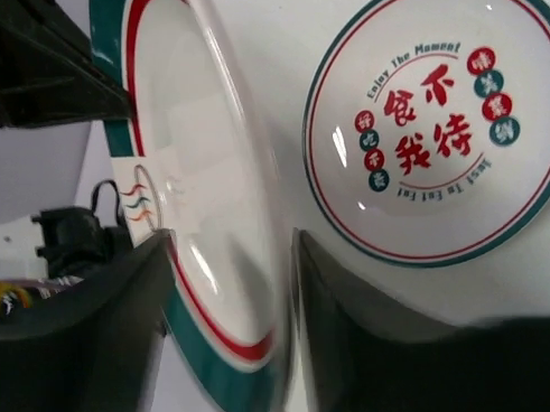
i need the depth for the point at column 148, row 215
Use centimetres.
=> Approximately 25.7 centimetres.
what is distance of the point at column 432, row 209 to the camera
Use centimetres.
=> Approximately 31.0 centimetres.
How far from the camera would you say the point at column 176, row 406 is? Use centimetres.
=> Approximately 55.7 centimetres.
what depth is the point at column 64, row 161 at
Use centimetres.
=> Approximately 80.6 centimetres.
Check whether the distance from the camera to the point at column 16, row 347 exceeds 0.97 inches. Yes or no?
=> Yes.
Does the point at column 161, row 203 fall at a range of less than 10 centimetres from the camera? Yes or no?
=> No.
